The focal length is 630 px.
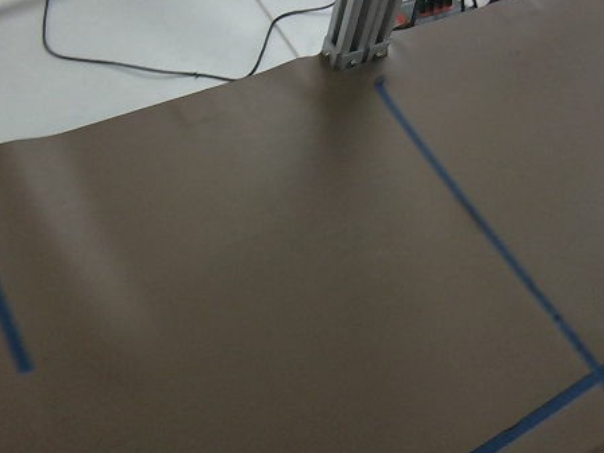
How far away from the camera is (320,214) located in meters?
0.553

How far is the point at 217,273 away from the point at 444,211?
0.706 feet

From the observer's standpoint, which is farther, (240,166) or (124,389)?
(240,166)

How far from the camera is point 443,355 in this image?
506 millimetres

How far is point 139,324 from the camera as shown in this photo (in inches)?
19.08

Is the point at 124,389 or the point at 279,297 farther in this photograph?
the point at 279,297

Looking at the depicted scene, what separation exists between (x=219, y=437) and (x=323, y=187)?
22.9cm

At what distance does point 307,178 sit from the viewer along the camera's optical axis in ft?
1.867

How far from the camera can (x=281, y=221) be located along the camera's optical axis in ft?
1.784

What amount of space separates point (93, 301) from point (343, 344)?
0.195 metres

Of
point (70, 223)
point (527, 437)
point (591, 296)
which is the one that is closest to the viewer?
point (527, 437)

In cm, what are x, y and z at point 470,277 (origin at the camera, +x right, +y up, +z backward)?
(14.7, -4.5, -54.4)

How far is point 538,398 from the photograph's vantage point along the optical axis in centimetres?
50.0

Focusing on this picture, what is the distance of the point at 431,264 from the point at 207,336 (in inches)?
7.87

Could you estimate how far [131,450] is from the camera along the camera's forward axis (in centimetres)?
44.3

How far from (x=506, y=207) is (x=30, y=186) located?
42.2 centimetres

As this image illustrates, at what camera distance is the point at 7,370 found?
457 millimetres

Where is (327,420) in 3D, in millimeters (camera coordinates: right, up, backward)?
(19, -142, -470)

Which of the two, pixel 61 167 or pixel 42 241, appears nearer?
pixel 42 241

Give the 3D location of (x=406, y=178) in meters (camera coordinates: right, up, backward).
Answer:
(0.099, 0.046, -0.584)

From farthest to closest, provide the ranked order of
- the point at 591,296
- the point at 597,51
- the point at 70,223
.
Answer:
the point at 597,51
the point at 591,296
the point at 70,223

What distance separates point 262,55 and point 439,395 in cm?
47.1

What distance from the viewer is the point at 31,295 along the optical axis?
0.484 meters
